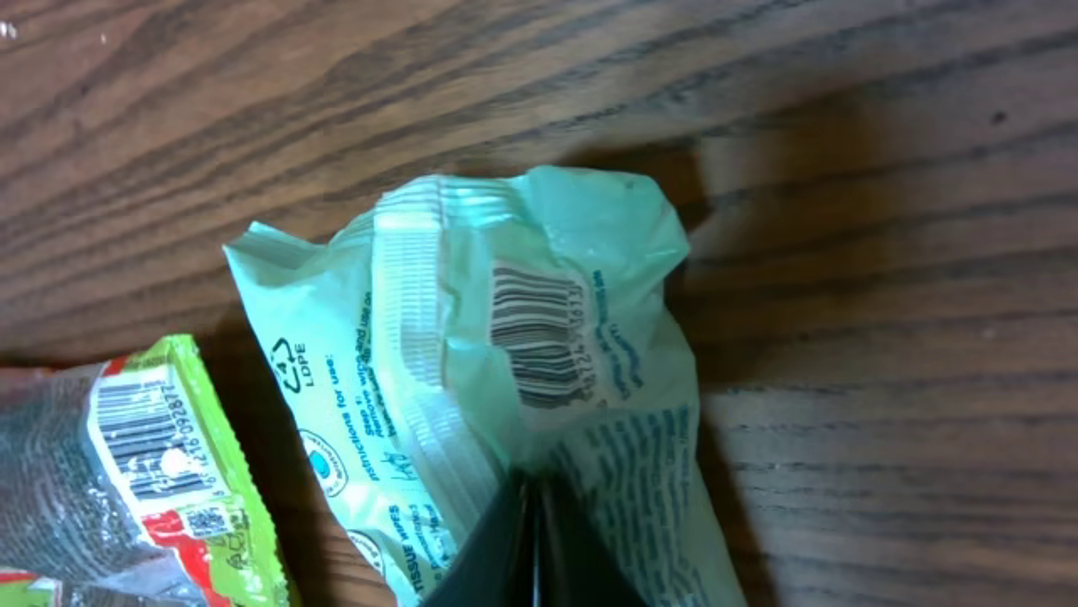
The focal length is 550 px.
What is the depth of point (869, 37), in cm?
8.1
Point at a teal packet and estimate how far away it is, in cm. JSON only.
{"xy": [474, 344], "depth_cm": 9.0}
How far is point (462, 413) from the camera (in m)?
0.089
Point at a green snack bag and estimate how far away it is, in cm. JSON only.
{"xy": [137, 516], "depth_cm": 13.4}
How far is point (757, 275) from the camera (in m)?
0.097
